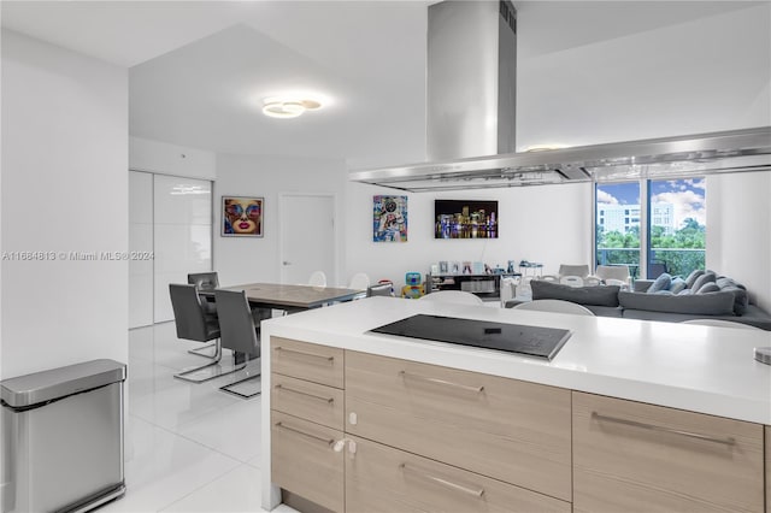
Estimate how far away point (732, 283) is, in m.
4.42
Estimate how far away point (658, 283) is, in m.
5.52
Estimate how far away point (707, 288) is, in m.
4.06
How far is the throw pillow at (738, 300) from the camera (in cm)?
355.5
